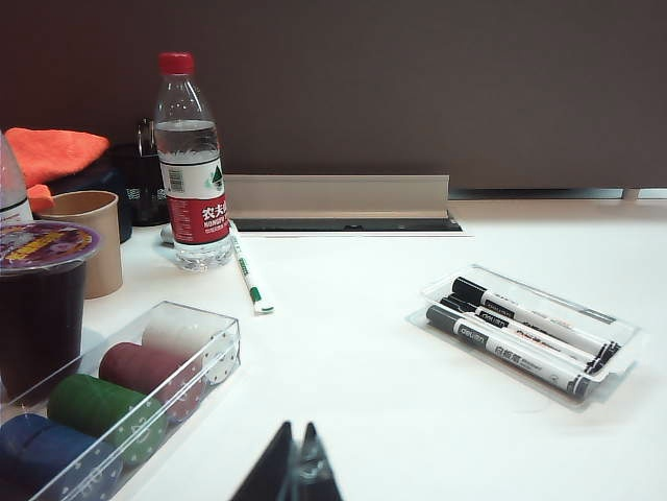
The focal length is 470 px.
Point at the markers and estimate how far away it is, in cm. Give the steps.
Position in the image: (521, 331)
Edge pixels: (448, 296), (599, 369)
Size in pixels = sqrt((599 - 448)^2 + (369 - 296)^2) = 168 px
Physical size: about 13.5 cm
Distance from the camera = focal length * physical size / size in pixels = 470 * 13.5 / 168 = 37.8 cm
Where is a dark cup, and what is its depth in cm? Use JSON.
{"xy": [42, 303], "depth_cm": 31.4}
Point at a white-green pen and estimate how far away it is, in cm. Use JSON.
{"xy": [248, 278], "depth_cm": 51.2}
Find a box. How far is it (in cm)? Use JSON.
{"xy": [624, 332], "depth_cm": 38.3}
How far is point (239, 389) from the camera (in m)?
0.356
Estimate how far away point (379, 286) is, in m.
0.506
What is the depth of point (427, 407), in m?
0.341
